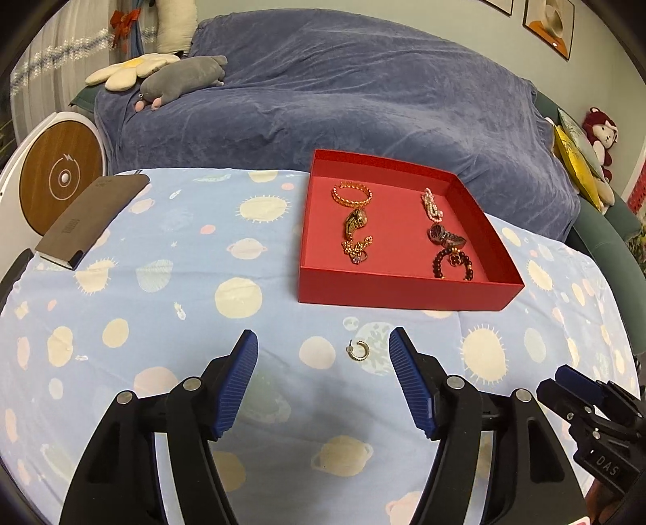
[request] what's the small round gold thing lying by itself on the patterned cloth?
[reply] It's a small gold hoop, like an earring or ring.
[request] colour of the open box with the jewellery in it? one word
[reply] Red
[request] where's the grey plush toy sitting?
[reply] It's on the sofa, next to the flower-shaped cushion.
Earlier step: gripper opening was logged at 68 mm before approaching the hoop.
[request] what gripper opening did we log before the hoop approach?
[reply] 68 mm
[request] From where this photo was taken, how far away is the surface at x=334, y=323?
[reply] ~8.6 inches.
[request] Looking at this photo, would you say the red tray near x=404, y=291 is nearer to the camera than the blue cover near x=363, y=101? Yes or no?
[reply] Yes.
